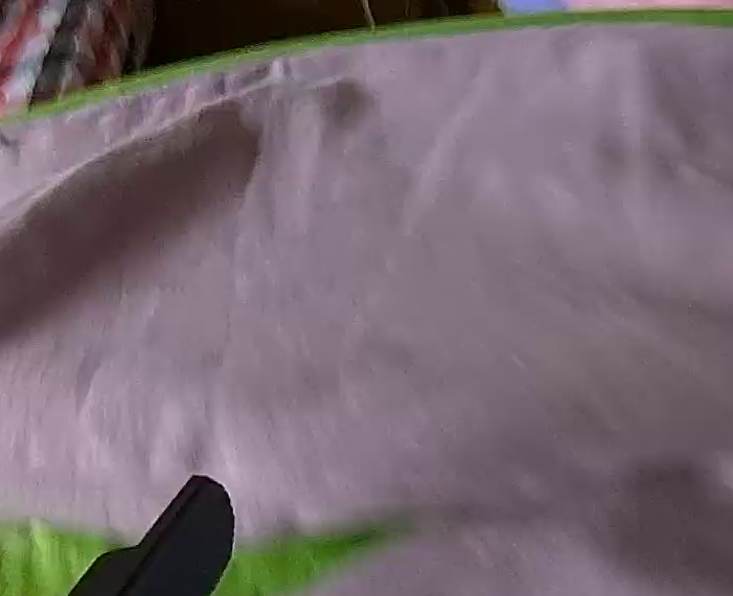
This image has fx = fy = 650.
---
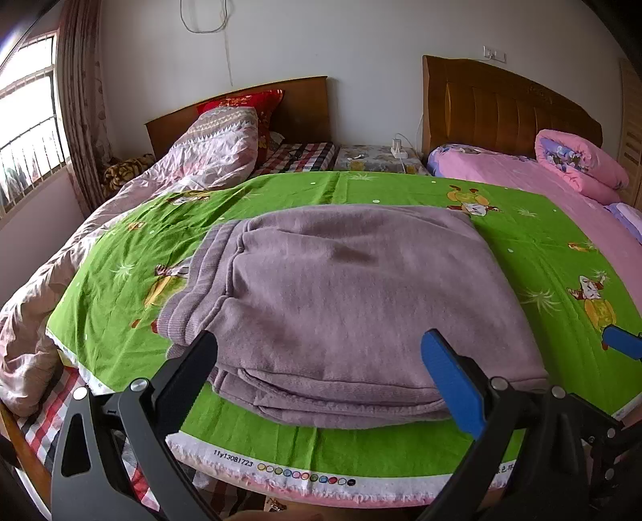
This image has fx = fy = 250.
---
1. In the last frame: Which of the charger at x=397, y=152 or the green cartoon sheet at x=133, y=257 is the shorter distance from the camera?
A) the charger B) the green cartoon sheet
B
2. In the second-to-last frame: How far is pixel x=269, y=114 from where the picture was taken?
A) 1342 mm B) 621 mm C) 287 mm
C
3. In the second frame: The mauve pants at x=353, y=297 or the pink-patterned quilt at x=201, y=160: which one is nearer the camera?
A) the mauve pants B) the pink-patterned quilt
A
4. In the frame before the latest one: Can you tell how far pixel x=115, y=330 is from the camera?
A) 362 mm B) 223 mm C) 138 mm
B
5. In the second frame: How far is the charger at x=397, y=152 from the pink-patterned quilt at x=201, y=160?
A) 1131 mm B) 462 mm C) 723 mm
A
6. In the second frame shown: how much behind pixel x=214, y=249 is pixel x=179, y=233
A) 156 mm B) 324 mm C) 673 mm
A
